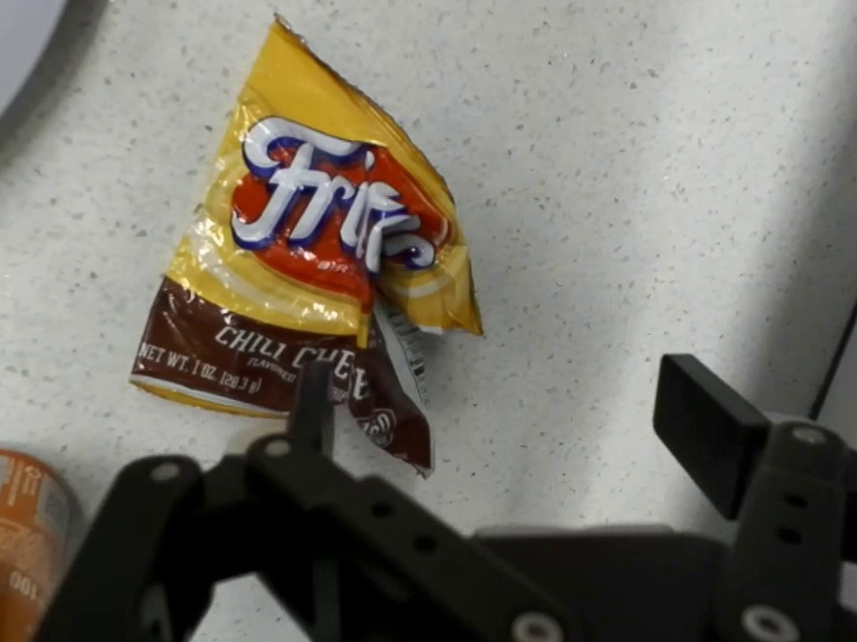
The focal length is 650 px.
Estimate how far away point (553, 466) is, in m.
0.324
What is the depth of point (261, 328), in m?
0.223
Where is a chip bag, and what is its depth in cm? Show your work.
Position in the image: (319, 270)
Edges: (203, 201), (474, 300)
Span in the image = √((474 - 203)² + (300 - 201)²) = 289 px
Actual span ≈ 9.5 cm
Depth = focal length × actual span / span in the image = 650 × 9.5 / 289 = 21.4 cm
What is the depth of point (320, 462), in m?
0.105
